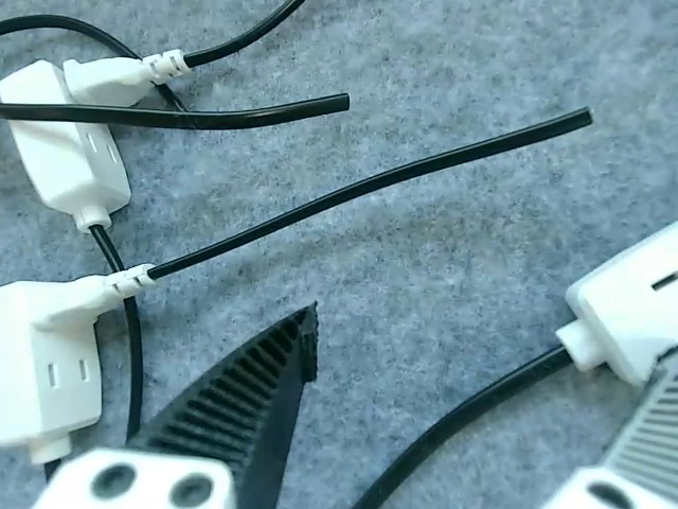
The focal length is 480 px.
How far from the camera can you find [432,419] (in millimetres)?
133

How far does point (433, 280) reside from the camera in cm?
13.6

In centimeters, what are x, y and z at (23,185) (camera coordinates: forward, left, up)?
(18.8, 12.3, 2.8)

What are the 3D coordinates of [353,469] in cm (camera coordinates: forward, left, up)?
(13.7, -0.5, -6.1)

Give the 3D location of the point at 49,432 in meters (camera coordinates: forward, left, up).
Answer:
(0.143, 0.086, -0.053)

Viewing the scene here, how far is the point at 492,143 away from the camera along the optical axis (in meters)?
0.121

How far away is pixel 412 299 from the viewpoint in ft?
0.450

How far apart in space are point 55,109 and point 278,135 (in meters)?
0.066

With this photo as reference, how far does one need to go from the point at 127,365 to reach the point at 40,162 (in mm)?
70

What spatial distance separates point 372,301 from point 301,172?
47 mm

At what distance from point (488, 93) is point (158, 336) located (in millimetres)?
128

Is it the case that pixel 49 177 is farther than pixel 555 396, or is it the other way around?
pixel 49 177

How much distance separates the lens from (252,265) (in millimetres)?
153

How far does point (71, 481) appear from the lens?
7.1 cm

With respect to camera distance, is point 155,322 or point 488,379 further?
point 155,322

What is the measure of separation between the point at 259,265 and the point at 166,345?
0.134 feet

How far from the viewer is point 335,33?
0.156 meters

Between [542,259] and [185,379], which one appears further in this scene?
[185,379]

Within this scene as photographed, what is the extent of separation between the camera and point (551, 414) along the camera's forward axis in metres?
0.125

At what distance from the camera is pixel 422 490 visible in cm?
13.2

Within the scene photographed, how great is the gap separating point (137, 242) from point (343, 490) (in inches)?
4.17
